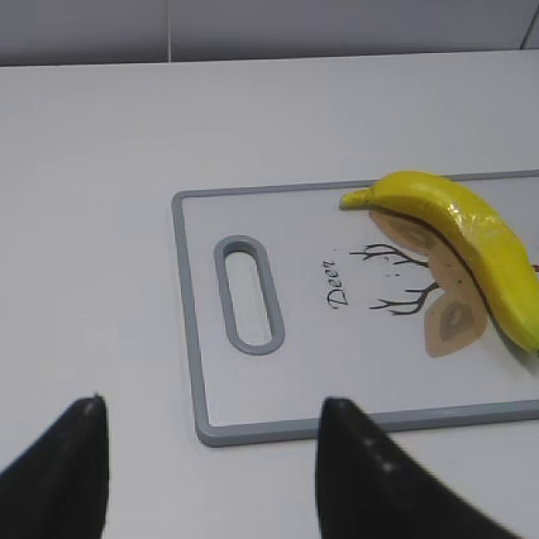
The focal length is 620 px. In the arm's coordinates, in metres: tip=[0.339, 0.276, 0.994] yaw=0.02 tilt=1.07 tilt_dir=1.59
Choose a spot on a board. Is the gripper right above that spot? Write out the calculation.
Board: pixel (211, 376)
Where the gripper would land: below the picture
Offset right in the picture ≈ 0.007 m
Offset up in the picture ≈ 0.164 m
Picture right, in the arm's axes = (cos(yaw), sin(yaw)) = (cos(0.02), sin(0.02)) = (1.000, 0.020)
Picture up, in the arm's axes = (-sin(yaw), cos(yaw)) = (-0.020, 1.000)
Move = offset right × picture right + offset up × picture up = 0.007 × (1.000, 0.020) + 0.164 × (-0.020, 1.000) = (0.004, 0.164) m
Target = tip + move = (0.339, 0.276) + (0.004, 0.164) = (0.343, 0.440) m
Length of the move = √(0.004² + 0.164²) = 0.164 m
Lined up (within 0.02 m)? 0.164 ≥ 0.02, so no
